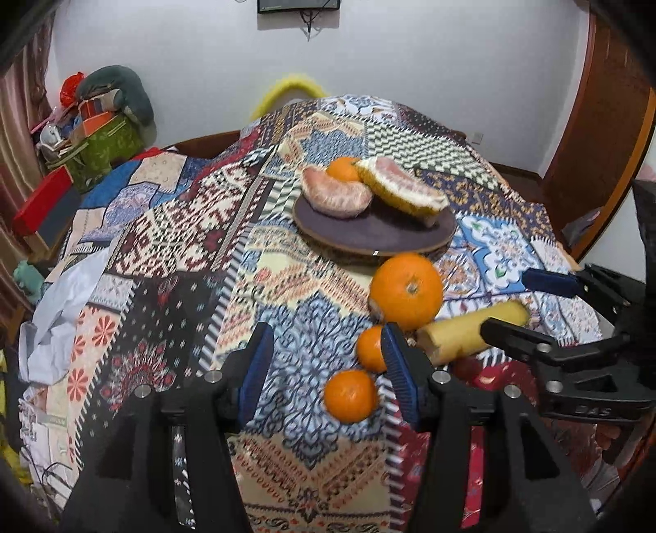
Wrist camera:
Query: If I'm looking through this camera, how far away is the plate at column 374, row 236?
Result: Depth: 26.9 centimeters.
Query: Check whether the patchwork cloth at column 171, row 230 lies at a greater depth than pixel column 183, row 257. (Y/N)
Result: Y
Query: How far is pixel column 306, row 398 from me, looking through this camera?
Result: 16.0 centimeters.
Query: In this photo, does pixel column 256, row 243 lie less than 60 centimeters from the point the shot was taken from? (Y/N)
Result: Y
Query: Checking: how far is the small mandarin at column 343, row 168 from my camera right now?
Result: 29.9 centimeters from the camera.
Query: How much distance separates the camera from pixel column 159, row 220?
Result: About 26.4 centimeters from the camera.
